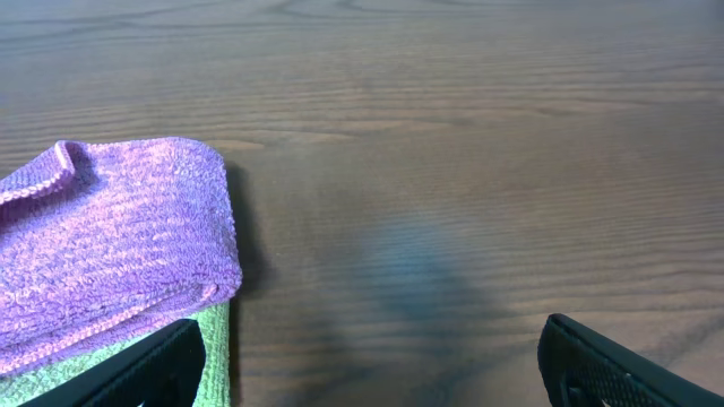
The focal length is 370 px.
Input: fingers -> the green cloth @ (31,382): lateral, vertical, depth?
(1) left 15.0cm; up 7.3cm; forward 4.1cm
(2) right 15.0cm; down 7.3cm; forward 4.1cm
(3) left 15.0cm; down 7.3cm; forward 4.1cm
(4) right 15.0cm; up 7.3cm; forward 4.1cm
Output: 3
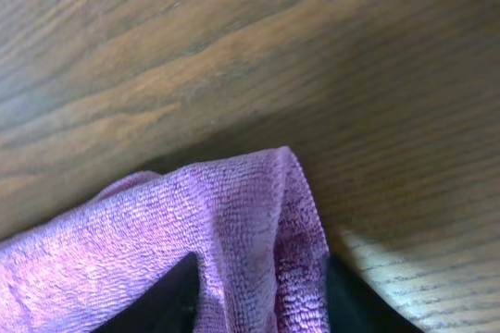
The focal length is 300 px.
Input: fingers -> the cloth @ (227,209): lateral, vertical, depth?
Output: Left 1.0cm; up 1.9cm; forward 0.9cm.
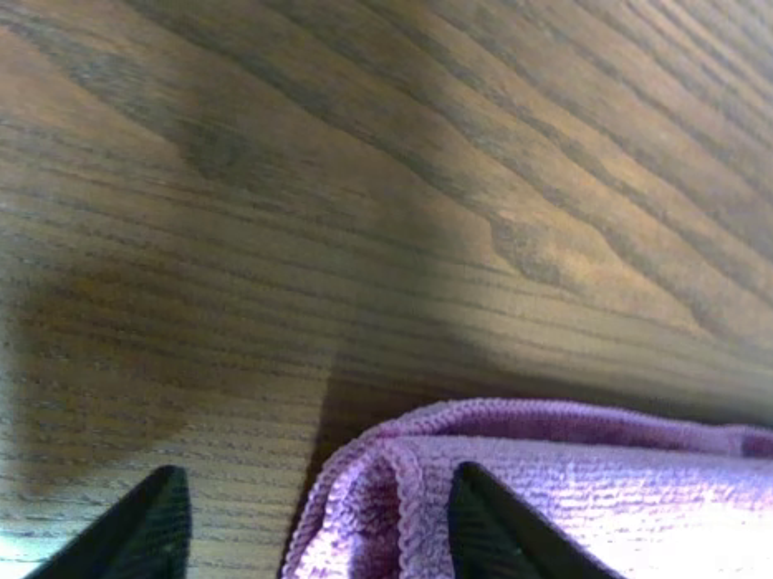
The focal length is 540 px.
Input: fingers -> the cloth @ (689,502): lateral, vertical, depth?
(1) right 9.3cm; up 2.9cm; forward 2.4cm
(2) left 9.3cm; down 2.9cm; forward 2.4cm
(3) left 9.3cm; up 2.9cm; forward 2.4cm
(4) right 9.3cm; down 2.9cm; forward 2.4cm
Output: 4
